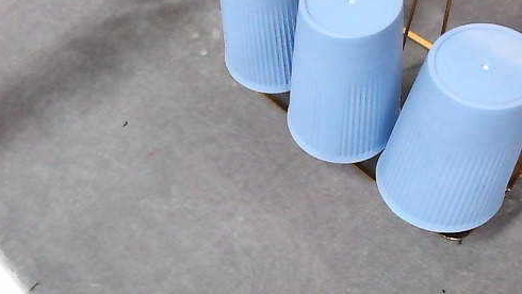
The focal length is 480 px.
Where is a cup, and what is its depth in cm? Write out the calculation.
Position in the image: (447, 162)
Endpoints: (419, 227), (510, 28)
Span in pixels = √((510 − 419)² + (227 − 28)²) = 219 px
Real span ≈ 12.0 cm
Depth = focal length × real span / span in pixels = 480 × 12.0 / 219 = 26.3 cm
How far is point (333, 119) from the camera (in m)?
0.29
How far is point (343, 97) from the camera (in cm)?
27.8
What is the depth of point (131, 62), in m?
0.46
